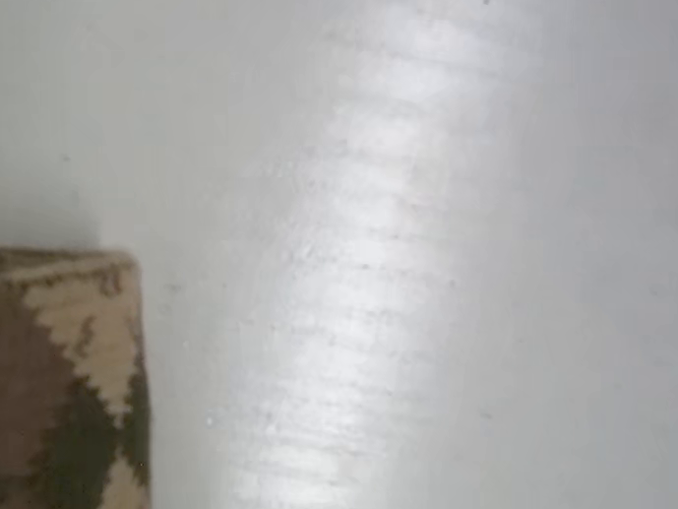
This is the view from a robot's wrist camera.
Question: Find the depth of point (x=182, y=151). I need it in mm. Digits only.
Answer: 104

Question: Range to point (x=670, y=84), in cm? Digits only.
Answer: 13.0

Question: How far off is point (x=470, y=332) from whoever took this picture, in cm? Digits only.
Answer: 12.1

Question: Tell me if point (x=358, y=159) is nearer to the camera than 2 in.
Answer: no

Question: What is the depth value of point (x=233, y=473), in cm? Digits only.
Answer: 10.9

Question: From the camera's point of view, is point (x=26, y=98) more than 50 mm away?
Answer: yes

